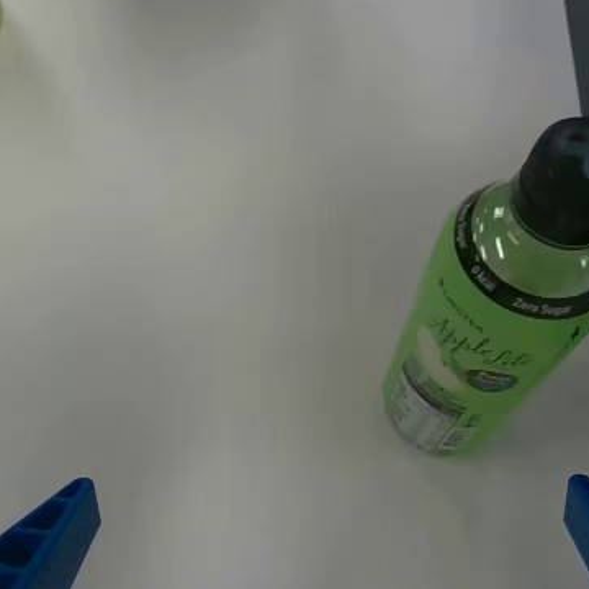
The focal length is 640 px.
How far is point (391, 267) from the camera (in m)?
0.40
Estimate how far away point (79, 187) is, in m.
0.41
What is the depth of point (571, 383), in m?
0.37
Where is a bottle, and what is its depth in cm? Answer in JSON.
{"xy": [503, 313], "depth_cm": 20.5}
